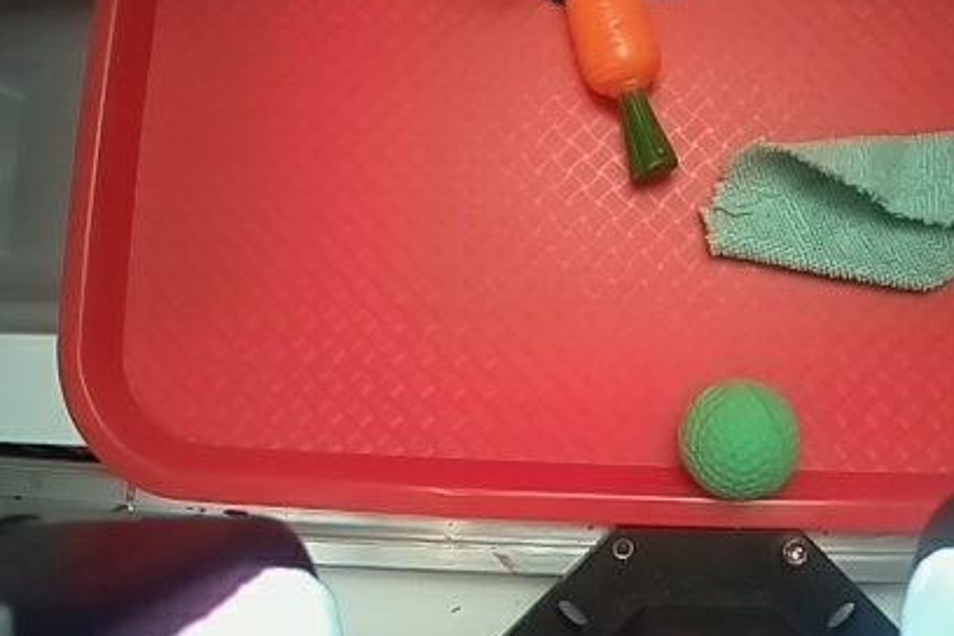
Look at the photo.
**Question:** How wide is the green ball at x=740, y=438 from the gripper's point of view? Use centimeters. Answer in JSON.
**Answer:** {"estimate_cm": 4.0}

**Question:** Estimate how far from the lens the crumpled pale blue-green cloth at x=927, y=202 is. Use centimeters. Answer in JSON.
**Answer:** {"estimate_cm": 27.9}

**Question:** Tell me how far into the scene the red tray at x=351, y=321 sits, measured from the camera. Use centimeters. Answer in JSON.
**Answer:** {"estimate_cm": 29.1}

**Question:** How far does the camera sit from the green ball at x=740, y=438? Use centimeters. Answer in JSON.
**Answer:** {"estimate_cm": 25.5}

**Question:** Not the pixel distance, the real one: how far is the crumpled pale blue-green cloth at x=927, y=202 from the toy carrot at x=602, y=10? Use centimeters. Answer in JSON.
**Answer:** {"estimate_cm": 13.8}

